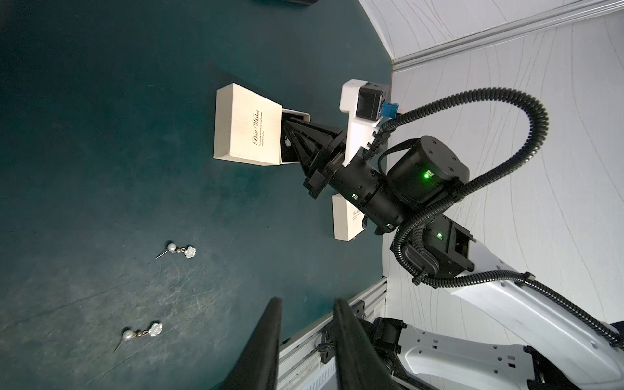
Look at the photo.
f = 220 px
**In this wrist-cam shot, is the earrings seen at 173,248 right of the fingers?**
Nope

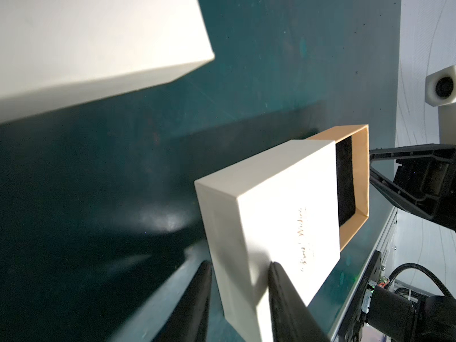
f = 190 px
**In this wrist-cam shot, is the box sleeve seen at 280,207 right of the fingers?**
Yep

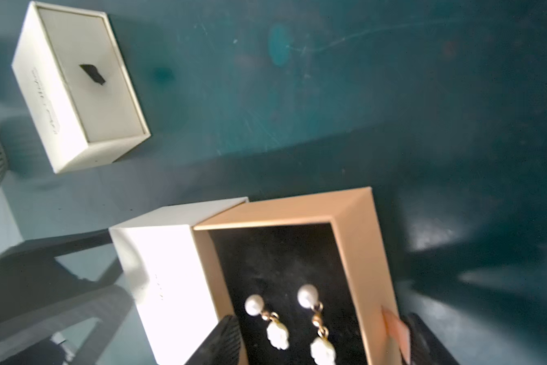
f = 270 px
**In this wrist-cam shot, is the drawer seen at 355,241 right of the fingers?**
Yep

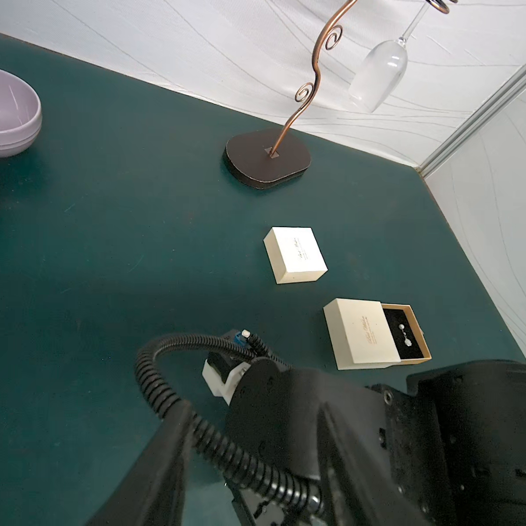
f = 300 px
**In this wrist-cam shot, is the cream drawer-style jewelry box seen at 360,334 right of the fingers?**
Yep

